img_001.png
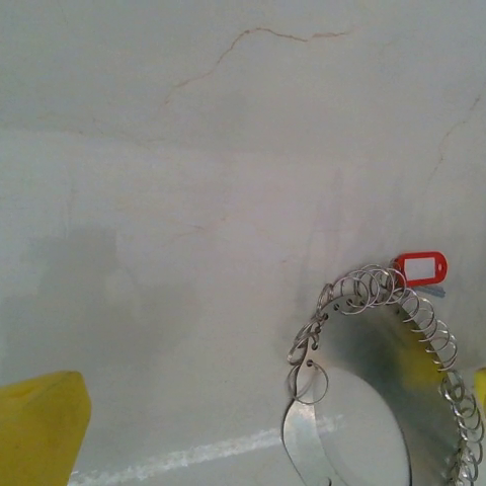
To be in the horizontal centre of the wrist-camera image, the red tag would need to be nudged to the left.
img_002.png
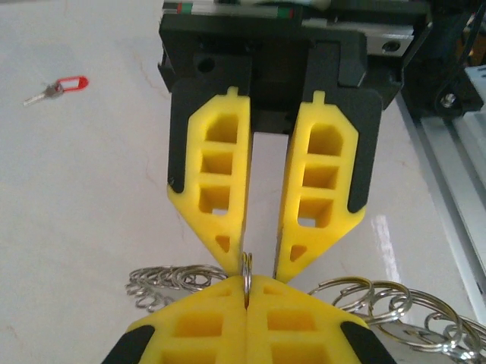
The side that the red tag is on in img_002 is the left.
